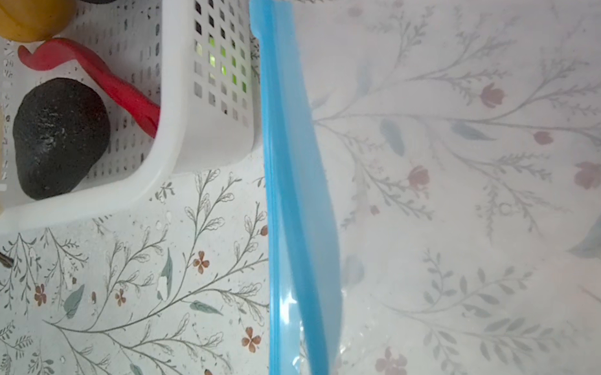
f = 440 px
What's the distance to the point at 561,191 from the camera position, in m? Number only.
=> 0.194
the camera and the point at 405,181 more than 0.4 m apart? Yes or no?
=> No.
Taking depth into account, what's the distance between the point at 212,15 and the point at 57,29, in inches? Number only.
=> 9.6
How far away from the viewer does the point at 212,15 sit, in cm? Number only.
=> 21.9
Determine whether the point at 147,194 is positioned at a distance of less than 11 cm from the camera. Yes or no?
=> No.
